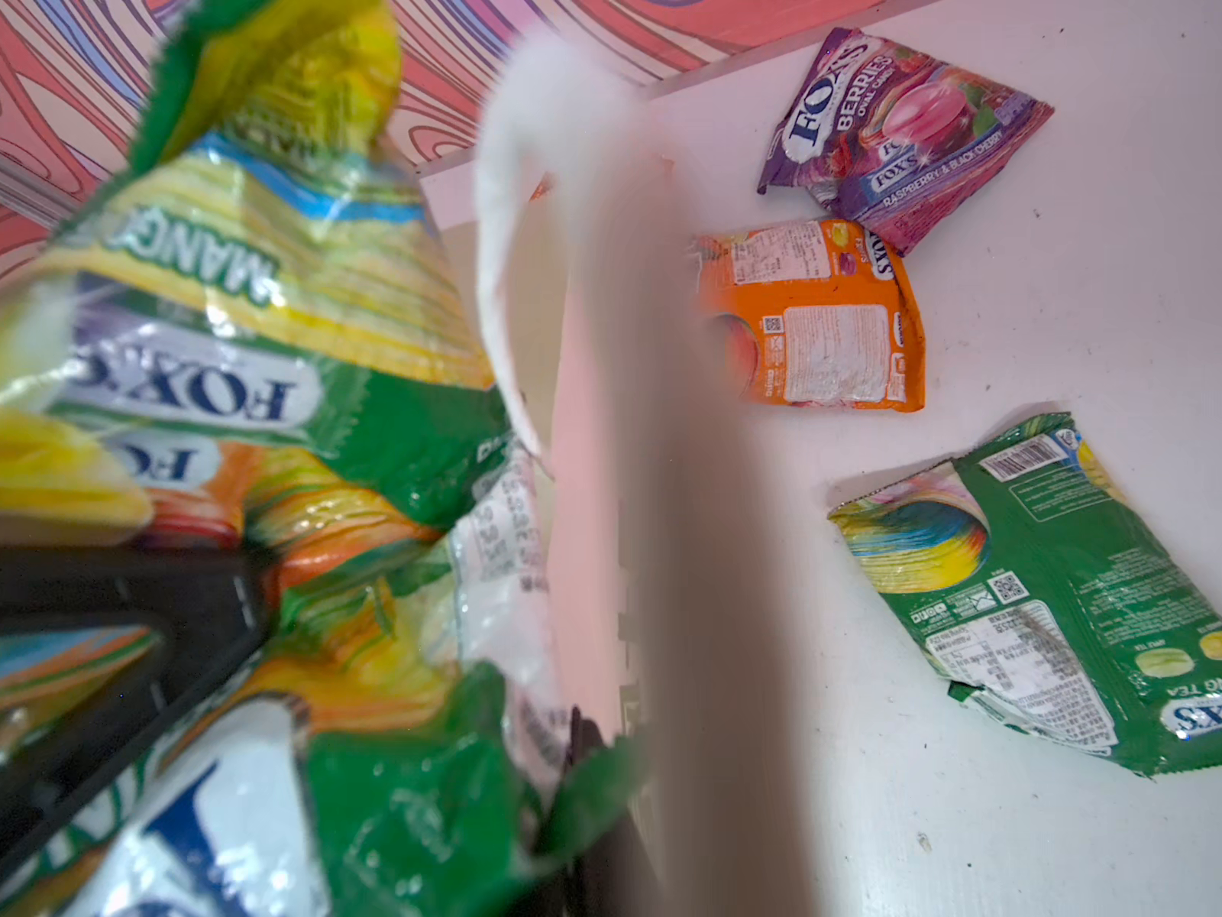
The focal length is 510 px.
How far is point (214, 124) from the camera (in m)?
0.071
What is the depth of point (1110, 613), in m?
0.242
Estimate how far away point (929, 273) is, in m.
0.336
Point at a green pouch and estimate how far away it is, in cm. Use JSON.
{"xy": [1045, 603], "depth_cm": 24.7}
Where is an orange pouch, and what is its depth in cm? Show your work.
Location: (801, 288)
Edge pixels: (716, 329), (917, 311)
Apparent span = √((917 − 716)² + (329 − 311)²) = 202 px
Actual span ≈ 12.3 cm
Distance from the camera = focal length × actual span ÷ apparent span = 510 × 12.3 ÷ 202 = 31.1 cm
